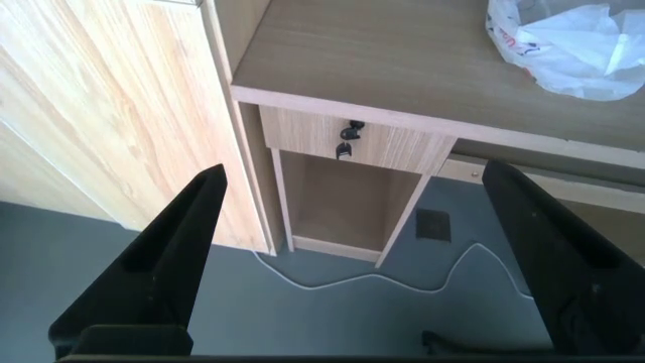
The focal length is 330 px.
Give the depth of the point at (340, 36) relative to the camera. 0.508 meters
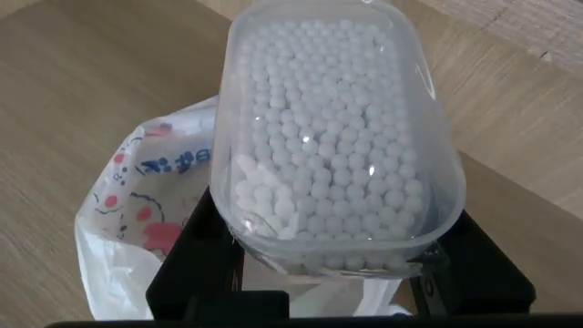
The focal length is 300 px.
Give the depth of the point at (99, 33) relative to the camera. 0.462 meters
